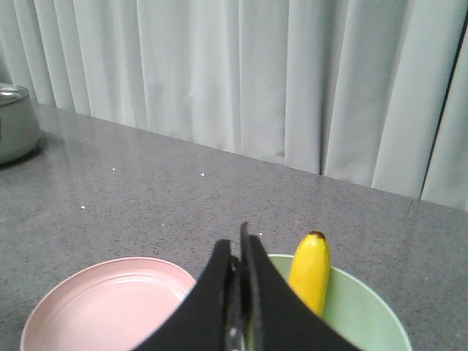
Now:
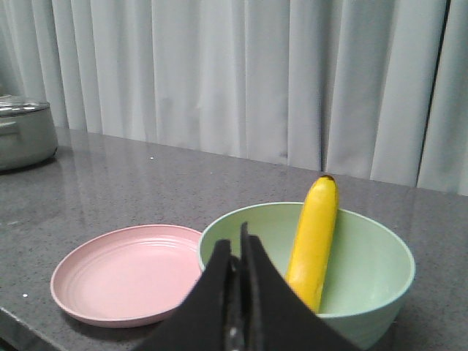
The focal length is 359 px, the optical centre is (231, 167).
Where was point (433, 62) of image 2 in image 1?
[449, 69]
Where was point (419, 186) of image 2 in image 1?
[423, 199]
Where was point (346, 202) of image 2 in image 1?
[344, 218]
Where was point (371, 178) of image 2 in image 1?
[373, 185]
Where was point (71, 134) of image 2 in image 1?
[58, 115]
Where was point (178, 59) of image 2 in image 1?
[167, 43]
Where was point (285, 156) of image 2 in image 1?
[282, 155]
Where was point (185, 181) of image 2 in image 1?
[175, 186]
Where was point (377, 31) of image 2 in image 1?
[389, 29]
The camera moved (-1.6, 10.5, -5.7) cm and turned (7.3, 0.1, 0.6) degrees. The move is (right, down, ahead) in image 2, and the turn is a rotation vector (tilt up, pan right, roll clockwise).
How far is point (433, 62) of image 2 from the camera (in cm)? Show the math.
Match in image 1: (449, 69)
Lens distortion: small
Without the rotation = (449, 69) rotated by (-7.3, -0.1, -0.6) degrees = (442, 115)
Disparity in y = 115 - 62 = 53 px
Pixels from centre = 115 - 167 = -52 px
Depth = (focal length * move down - pixels from centre * move ahead) / disparity = (359 * 10.5 - (-52) * (-5.7)) / 53 = (3769.5 - 296.4) / 53 = 3473.1 / 53 = 65.5 cm
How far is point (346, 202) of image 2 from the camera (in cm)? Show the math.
Match in image 1: (344, 218)
Lens distortion: small
Without the rotation = (344, 218) rotated by (-7.3, -0.1, -0.6) degrees = (347, 265)
Disparity in y = 265 - 202 = 63 px
Pixels from centre = 265 - 167 = 98 px
Depth = (focal length * move down - pixels from centre * move ahead) / disparity = (359 * 10.5 - 98 * (-5.7)) / 63 = (3769.5 - (-558.6)) / 63 = 4328.1 / 63 = 68.7 cm
